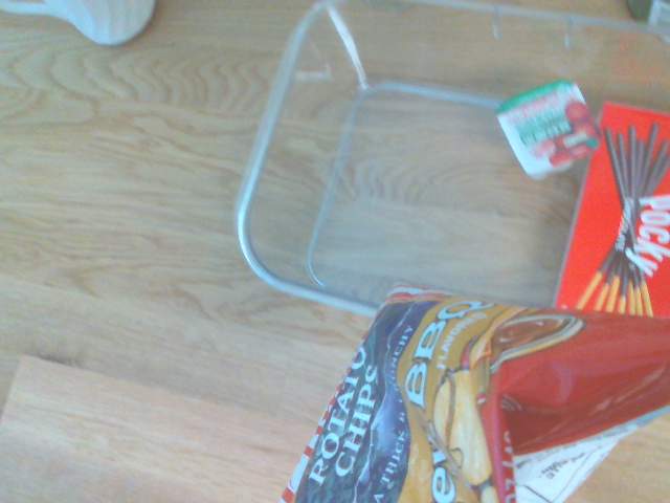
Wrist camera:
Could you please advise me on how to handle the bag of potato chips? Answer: Hold it gently by an edge of the packaging so the chips inside aren't crushed.
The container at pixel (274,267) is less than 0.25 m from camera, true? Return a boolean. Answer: False
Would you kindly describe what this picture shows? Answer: A bag of BBQ potato chips is in the foreground by a clear plastic bin, with a red Pocky box and a small green, white and red packet nearby, above a light wooden surface.
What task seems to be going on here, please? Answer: Sorting snacks with a clear bin
